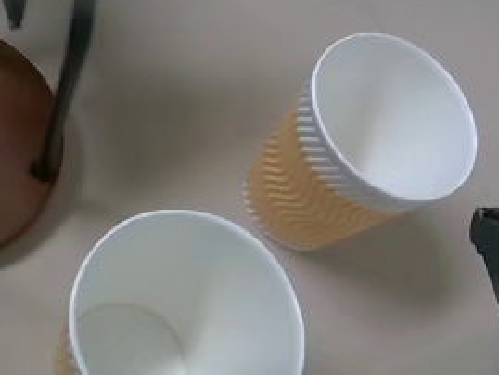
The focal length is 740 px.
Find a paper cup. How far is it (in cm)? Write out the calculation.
Location: (375, 143)
Opposite edges: (247, 178), (460, 91)
Size in the image = sqrt((460 - 247)**2 + (178 - 91)**2) = 230 px
Actual size ~ 9.9 cm
Distance from the camera = focal length * actual size / size in the image = 740 * 9.9 / 230 = 31.9 cm
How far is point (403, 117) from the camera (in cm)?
32.8
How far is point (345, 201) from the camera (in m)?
0.288
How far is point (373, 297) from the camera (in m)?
0.340
